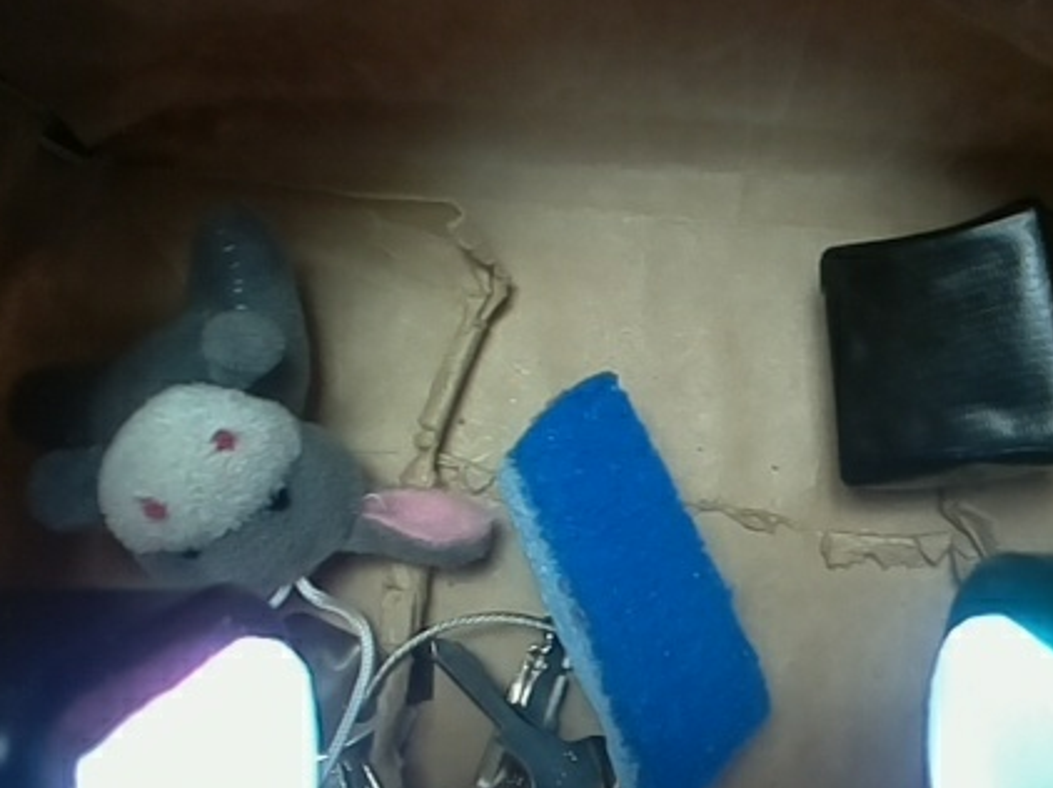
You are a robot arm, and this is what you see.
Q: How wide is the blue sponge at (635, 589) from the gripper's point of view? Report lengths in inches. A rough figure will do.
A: About 1 in.
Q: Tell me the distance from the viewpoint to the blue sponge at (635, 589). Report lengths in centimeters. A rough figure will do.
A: About 14 cm.
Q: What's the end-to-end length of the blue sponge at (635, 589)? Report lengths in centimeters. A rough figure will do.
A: About 7 cm.
